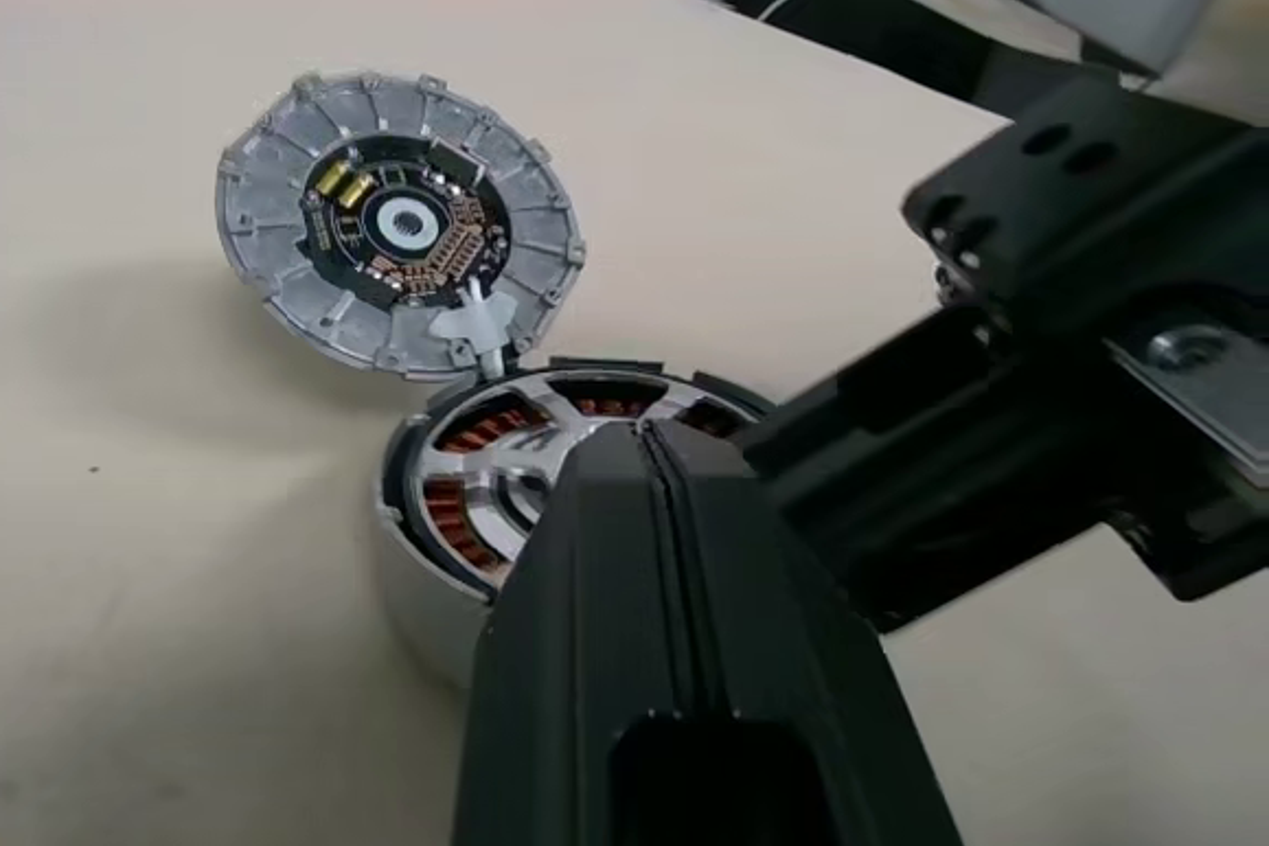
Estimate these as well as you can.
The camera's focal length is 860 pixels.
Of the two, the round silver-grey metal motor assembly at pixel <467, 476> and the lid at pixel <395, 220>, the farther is the lid.
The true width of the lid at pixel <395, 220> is 0.081 m.
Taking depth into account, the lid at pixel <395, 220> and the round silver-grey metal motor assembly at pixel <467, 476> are 0.068 m apart.
